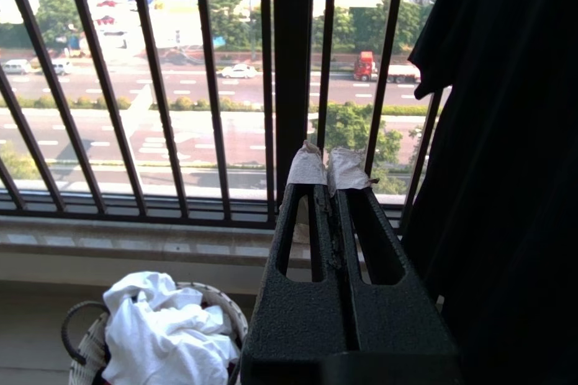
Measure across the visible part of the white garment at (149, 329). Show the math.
Real size ≈ 27.9 cm
Edges: (106, 329), (231, 330)
Apparent size = sqrt((231 - 106)^2 + (330 - 329)^2) = 125 px
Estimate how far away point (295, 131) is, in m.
1.05
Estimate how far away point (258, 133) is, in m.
1.09
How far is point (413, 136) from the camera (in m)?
1.04
